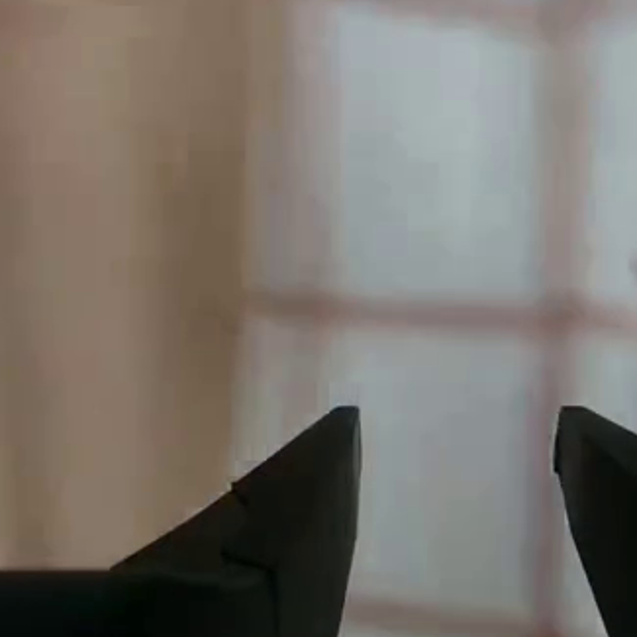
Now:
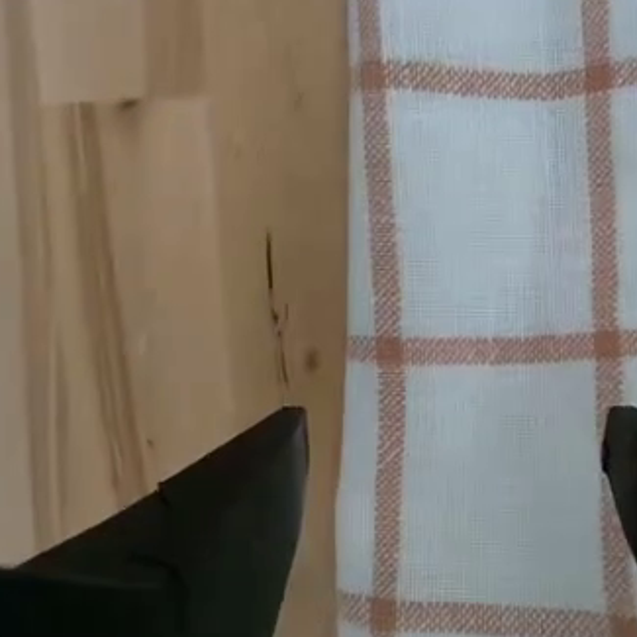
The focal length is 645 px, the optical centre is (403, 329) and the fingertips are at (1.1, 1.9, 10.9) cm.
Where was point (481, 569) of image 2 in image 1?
[404, 566]
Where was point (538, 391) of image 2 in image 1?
[472, 368]
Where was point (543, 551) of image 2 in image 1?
[470, 550]
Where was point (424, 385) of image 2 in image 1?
[344, 357]
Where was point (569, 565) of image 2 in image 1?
[499, 567]
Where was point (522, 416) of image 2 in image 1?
[453, 396]
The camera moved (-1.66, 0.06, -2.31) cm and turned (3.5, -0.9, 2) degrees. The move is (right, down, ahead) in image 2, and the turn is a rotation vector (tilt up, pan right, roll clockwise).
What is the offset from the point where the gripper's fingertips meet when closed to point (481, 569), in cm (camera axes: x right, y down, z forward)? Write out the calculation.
Match in image 1: (404, 566)
Lens distortion: small
Corrected for the turn = (404, 566) rotated by (-3.5, 0.9, -2) degrees = (423, 612)
Disparity in x = 423 − 481 = -58 px
Pixels from centre = 423 − 403 = 20 px
Depth = (focal length × move right − pixels from centre × move ahead) ÷ disparity = (645 × (-1.66) − 20 × (-2.31)) ÷ (-58) = (-1070.7 − (-46.2)) ÷ (-58) = -1024.5 ÷ (-58) = 17.7 cm
Right of the camera = (x − centre x) × depth ÷ focal length = (481 − 403) × 17.7 ÷ 645 = 2.1 cm
Down from the camera = (y − centre y) × depth ÷ focal length = (569 − 329) × 17.7 ÷ 645 = 6.6 cm
From the fingertips = (right, down, depth) − fingertips = (2.1, 6.6, 17.7) − (1.1, 1.9, 10.9) = (1.0, 4.7, 6.8) cm
Between the fingers? no
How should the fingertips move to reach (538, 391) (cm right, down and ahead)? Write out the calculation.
Match in image 1: (472, 368)
Lens distortion: small
Corrected for the turn = (472, 368) rotated by (-3.5, 0.9, -2) degrees = (485, 405)
Disparity in x = 485 − 538 = -53 px
Pixels from centre = 485 − 403 = 82 px
Depth = (focal length × move right − pixels from centre × move ahead) ÷ disparity = (645 × (-1.66) − 82 × (-2.31)) ÷ (-53) = (-1070.7 − (-189.42)) ÷ (-53) = -881.28 ÷ (-53) = 16.6 cm
Right of the camera = (x − centre x) × depth ÷ focal length = (538 − 403) × 16.6 ÷ 645 = 3.5 cm
Down from the camera = (y − centre y) × depth ÷ focal length = (391 − 329) × 16.6 ÷ 645 = 1.6 cm
From the fingertips = (right, down, depth) − fingertips = (3.5, 1.6, 16.6) − (1.1, 1.9, 10.9) = (2.4, -0.3, 5.7) cm
Between the fingers? no
